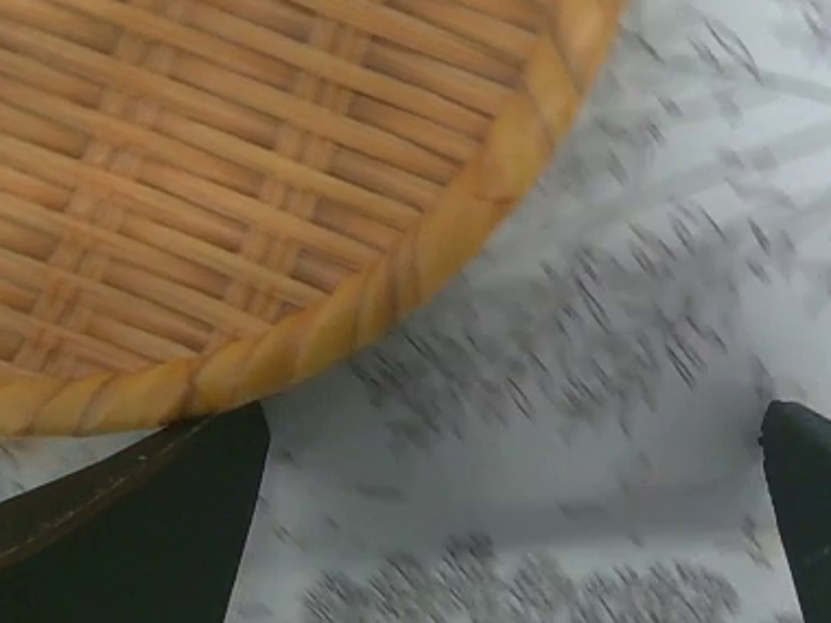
Query: In a straight line, how far is the patterned cloth at (x=515, y=593) from the fingertips? (in millimeters) Digits only.
Result: 37
Query: Can you see if the round woven orange basket at (x=165, y=46) is left of the fingertips? Answer yes or no.
Result: yes
Query: How far in front of the end effector tip, along its axis, is the round woven orange basket at (x=165, y=46)? (in millimeters) Digits only.
Result: 32
